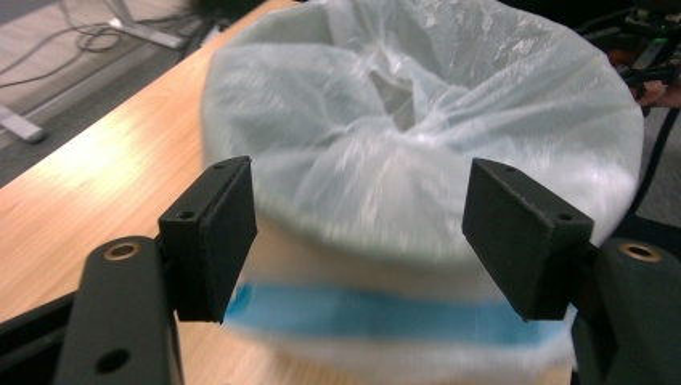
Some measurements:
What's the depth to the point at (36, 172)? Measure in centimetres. 41.5cm.
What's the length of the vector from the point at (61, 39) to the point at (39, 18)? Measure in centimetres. 32.0cm.
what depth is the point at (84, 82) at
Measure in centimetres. 157.5cm.
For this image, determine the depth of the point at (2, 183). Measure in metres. 1.217m.
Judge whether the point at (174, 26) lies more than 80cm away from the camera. Yes.
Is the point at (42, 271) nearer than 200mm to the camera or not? No.
